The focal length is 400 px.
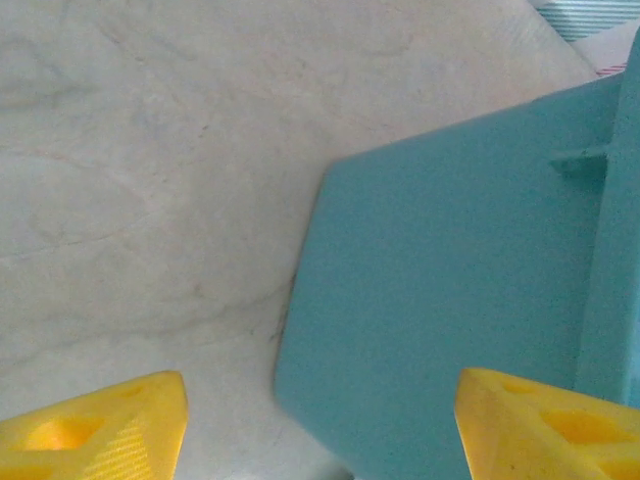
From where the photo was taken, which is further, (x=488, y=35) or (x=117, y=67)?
(x=488, y=35)

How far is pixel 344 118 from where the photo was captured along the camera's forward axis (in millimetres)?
277

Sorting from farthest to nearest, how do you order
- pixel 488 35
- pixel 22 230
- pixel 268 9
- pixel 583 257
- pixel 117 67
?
pixel 488 35 > pixel 268 9 > pixel 117 67 > pixel 22 230 > pixel 583 257

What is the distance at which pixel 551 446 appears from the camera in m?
0.059

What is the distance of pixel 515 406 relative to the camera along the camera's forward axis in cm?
7.0

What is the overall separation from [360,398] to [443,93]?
27.2 centimetres

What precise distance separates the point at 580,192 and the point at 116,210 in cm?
19.0

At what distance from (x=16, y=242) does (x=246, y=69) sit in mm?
146

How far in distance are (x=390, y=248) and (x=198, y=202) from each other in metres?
0.105

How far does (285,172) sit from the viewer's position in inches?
9.78

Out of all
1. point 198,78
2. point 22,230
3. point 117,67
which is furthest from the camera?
point 198,78

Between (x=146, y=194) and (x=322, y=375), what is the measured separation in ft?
0.419

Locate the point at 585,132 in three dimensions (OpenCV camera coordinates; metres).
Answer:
(0.084, -0.034, 0.126)

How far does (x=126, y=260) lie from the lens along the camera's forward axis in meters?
0.194

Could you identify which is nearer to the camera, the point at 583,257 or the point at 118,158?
the point at 583,257

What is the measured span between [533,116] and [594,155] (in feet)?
0.129

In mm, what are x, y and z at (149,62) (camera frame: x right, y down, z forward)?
(-85, -88, 197)

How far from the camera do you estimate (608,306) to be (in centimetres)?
10.2

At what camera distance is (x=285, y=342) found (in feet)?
0.798

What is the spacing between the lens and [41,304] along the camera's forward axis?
6.80 inches

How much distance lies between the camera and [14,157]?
0.166 meters

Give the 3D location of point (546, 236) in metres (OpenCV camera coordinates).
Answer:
(0.073, -0.001, 0.128)

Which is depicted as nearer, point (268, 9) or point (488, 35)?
point (268, 9)
